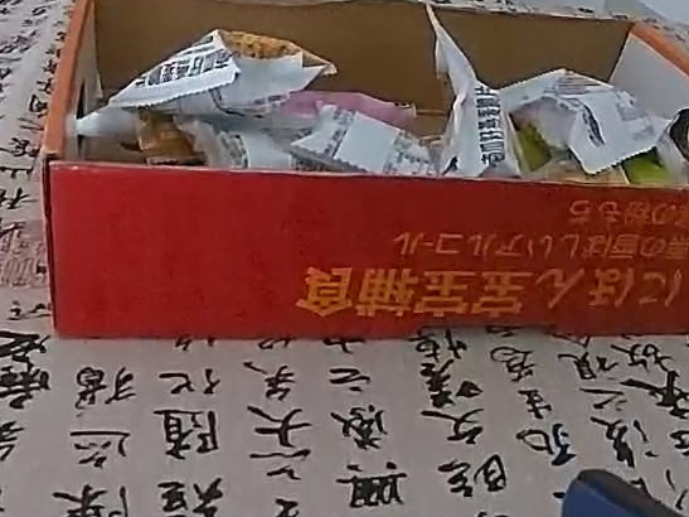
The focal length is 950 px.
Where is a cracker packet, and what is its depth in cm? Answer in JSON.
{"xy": [236, 72], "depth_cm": 35.3}
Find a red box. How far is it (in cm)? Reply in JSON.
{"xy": [153, 249], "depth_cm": 31.3}
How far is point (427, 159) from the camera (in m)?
0.35
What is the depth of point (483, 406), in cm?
32.0
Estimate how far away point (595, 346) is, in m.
0.36
